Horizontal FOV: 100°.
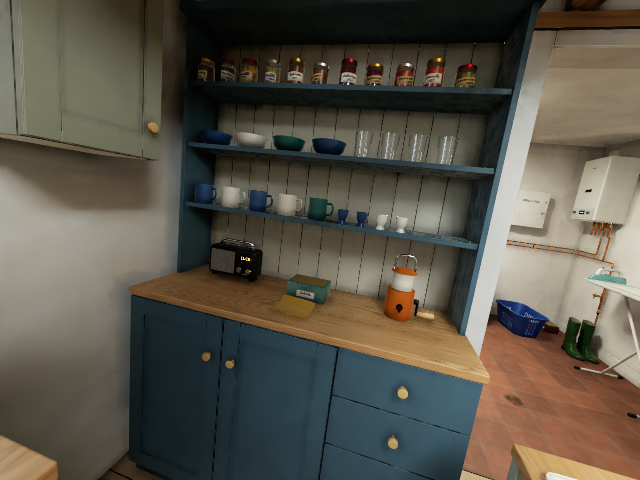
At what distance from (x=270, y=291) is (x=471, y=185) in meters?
0.988

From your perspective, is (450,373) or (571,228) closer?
(450,373)

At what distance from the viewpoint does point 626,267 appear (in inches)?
109.47

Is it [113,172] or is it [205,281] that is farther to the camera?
[205,281]

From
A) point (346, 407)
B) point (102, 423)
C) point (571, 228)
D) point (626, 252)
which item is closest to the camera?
point (346, 407)

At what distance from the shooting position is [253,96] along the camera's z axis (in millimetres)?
1226

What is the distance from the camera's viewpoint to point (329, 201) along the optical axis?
1.302 meters

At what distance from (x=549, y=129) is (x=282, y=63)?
3.180m

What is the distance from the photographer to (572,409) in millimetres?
2046

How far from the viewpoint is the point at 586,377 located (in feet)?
8.253

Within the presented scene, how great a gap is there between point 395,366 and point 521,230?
3.788 metres

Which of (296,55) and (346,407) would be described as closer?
(346,407)

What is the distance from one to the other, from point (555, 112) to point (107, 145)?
3388mm

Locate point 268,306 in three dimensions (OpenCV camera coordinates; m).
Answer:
(-0.203, 0.262, 1.060)

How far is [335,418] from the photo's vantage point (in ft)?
3.041

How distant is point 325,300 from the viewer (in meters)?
1.176

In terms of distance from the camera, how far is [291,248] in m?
1.382

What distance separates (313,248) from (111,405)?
45.06 inches

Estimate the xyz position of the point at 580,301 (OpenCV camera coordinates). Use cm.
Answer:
(322.4, 76.1, 332.5)

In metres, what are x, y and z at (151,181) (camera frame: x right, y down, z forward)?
(-0.760, -0.264, 1.212)

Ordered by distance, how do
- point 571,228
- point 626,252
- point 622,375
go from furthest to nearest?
point 571,228, point 626,252, point 622,375

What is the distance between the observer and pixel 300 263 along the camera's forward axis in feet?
4.526

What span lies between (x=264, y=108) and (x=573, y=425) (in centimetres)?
288.1
